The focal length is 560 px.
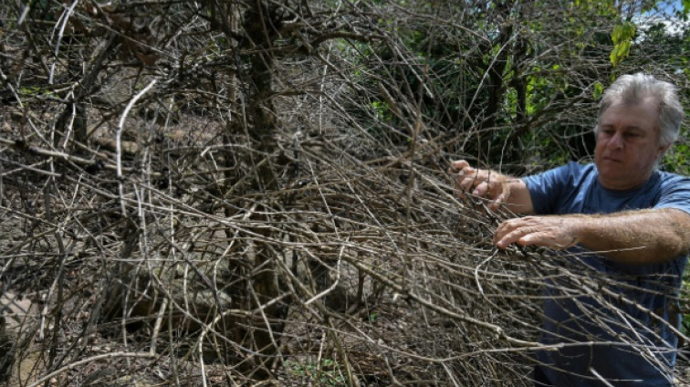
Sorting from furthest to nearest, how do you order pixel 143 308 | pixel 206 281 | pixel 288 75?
pixel 143 308 → pixel 288 75 → pixel 206 281

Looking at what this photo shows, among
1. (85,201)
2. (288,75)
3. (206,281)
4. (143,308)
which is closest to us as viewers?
(206,281)

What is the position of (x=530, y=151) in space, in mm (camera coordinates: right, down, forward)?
(1458, -333, 4374)

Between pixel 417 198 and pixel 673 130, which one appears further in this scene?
pixel 673 130

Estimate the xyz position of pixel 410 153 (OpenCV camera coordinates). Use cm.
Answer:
(16, -9, 135)

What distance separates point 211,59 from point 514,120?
2530 mm

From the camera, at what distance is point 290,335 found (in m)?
1.68

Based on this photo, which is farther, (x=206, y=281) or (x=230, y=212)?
(x=230, y=212)

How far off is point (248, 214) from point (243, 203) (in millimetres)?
470

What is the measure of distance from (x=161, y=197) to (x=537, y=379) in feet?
5.52

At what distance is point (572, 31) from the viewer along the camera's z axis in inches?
148

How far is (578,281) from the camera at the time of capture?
1.34 meters

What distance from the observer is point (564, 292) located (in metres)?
1.59

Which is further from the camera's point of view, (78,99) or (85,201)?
(85,201)

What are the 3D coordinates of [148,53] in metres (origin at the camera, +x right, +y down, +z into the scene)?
(-0.59, -0.42, 1.73)

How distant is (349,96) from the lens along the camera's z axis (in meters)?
2.71

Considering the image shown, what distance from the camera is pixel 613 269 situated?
1.85 metres

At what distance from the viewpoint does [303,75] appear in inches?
100.0

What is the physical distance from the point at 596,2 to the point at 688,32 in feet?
4.79

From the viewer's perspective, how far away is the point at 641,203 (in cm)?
207

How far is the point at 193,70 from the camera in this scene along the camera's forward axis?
1.86 m

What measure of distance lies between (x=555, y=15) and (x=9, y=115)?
330cm

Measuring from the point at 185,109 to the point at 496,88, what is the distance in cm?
193
